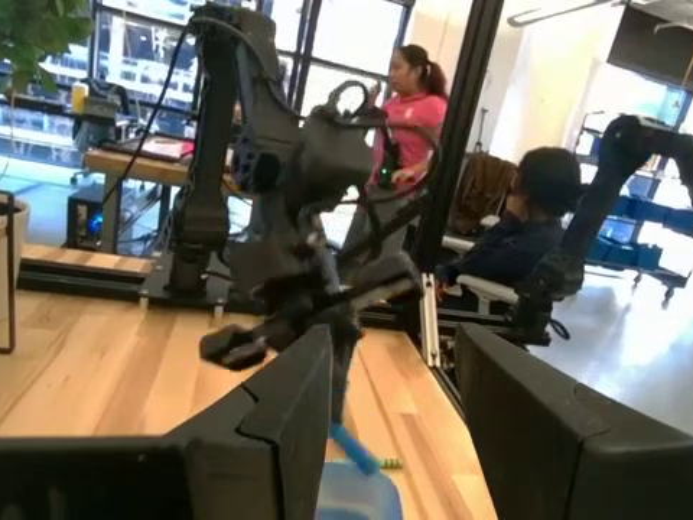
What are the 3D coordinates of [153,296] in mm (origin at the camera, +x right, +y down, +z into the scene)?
(-285, 54, 690)

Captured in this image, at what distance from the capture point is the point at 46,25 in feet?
1.559

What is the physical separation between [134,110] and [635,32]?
424.7 centimetres

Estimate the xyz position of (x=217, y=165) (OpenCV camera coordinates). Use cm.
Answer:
(-17.8, -13.0, 64.6)

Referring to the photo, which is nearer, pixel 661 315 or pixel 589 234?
pixel 589 234

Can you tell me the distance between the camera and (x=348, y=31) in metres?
3.677

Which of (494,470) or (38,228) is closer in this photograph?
(494,470)

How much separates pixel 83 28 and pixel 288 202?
0.334 meters

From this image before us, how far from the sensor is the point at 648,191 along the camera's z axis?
410.3cm

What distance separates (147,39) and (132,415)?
147.66 inches

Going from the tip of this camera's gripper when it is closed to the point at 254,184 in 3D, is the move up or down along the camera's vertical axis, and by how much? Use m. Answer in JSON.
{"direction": "up", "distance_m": 0.085}

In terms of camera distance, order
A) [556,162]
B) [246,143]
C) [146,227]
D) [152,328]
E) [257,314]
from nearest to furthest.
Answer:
[246,143], [152,328], [257,314], [556,162], [146,227]

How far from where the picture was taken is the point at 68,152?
3.607m

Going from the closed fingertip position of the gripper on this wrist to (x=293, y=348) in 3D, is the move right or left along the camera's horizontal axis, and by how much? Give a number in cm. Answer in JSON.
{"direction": "left", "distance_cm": 2.1}

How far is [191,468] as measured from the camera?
3.5 cm

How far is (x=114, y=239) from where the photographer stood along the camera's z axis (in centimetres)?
193.3

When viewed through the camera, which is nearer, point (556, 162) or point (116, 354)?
point (116, 354)

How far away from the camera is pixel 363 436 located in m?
0.503

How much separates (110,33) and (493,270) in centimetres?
333.8

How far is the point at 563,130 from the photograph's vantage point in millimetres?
4052

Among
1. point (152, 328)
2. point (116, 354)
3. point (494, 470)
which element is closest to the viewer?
point (494, 470)

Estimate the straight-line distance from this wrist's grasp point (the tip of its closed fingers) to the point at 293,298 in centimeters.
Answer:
26.4

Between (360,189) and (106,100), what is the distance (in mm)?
3667

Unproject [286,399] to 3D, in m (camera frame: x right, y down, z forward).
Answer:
(-0.009, 0.021, 0.069)

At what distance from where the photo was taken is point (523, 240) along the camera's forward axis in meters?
1.592

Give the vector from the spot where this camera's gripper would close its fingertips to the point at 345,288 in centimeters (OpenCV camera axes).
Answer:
(-1.1, 0.2, 25.5)

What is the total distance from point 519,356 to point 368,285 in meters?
0.266
